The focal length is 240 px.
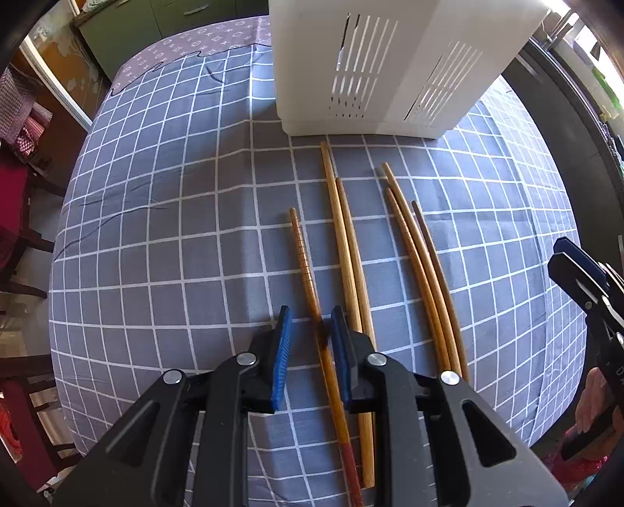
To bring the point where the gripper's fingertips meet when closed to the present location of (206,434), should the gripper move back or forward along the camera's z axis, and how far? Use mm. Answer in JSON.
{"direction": "back", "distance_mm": 86}

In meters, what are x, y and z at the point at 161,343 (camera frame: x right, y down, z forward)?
(-0.092, 0.055, 0.121)

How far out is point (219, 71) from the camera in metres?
0.17

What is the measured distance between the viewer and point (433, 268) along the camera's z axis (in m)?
0.14

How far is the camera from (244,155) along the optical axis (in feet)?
0.48

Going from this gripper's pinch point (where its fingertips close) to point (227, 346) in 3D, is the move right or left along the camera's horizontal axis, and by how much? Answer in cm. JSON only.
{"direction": "left", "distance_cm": 4.6}

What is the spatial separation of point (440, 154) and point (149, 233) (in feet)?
0.73

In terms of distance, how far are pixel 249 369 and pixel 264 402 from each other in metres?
0.01

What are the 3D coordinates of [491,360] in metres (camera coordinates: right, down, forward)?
(0.137, 0.079, 0.130)

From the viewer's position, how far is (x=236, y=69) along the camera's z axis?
16.7cm

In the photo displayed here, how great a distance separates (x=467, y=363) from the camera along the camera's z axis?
5.01 inches

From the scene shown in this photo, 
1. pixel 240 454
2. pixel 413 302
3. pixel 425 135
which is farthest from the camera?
pixel 425 135

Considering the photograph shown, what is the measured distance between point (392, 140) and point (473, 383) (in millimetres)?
191

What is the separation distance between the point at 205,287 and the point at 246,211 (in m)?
0.05

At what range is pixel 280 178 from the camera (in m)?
0.14

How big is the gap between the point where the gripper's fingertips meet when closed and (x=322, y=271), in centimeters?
2.7

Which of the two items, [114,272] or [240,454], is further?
[114,272]

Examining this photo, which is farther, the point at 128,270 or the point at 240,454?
the point at 128,270

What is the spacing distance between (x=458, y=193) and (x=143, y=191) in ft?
0.77

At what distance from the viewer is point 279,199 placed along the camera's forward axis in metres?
0.14

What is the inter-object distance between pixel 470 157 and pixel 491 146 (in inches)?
1.79

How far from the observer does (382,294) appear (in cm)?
13.5

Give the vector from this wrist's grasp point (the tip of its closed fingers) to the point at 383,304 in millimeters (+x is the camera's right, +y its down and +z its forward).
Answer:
(43, -6, 3)

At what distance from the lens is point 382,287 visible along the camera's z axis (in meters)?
0.14

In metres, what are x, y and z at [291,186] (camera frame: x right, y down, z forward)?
(-0.011, -0.043, 0.145)

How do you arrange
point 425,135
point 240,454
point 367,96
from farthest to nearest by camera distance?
point 425,135, point 367,96, point 240,454

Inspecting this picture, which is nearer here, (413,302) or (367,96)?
(367,96)
